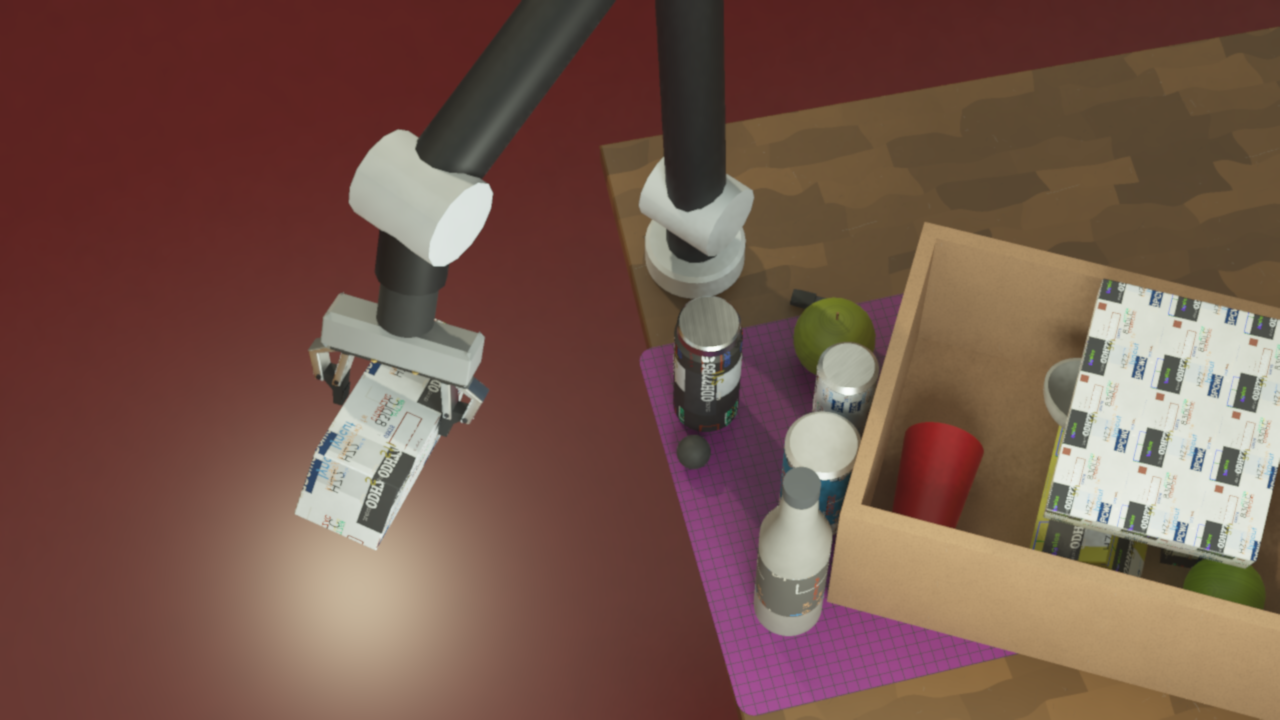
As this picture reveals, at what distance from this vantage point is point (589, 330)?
9.921 ft

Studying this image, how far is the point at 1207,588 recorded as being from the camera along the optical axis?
6.548 ft

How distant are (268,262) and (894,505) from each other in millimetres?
1271

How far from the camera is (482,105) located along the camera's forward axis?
5.611 feet

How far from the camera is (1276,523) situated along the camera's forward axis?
2.096 meters

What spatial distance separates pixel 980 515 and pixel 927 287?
0.211 m

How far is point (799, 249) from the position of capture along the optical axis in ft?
7.385

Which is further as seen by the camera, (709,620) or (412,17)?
(412,17)

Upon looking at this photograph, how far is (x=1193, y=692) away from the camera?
2.001 metres

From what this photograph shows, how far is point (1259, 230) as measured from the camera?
225.9cm

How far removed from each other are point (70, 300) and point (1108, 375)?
158.8 cm

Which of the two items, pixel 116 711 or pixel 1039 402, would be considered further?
pixel 116 711

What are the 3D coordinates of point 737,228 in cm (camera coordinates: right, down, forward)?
(9.0, -12.2, 217.5)

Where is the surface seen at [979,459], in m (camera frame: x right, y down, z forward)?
(0.301, 0.088, 2.079)

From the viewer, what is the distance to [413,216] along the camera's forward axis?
1.705 m

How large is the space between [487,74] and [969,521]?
0.662 metres

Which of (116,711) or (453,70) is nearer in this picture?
(116,711)
